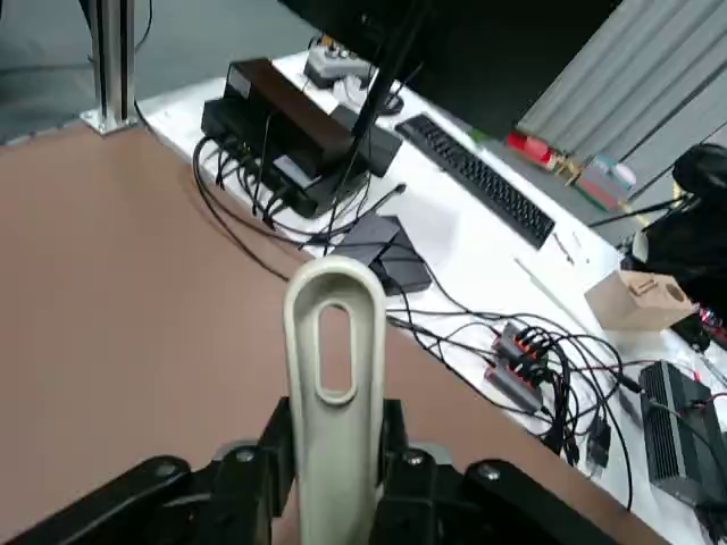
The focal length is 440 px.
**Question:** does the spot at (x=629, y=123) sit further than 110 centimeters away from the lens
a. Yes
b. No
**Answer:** a

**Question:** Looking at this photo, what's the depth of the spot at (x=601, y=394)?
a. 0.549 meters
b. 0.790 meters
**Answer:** b

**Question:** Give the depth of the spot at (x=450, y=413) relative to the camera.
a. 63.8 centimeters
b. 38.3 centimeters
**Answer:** a

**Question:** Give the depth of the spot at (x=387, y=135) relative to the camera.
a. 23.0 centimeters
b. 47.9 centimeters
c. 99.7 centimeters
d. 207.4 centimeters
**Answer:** c

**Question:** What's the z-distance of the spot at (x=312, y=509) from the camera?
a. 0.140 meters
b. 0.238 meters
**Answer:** a

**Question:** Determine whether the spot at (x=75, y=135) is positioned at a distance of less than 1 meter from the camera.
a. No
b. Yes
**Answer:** b

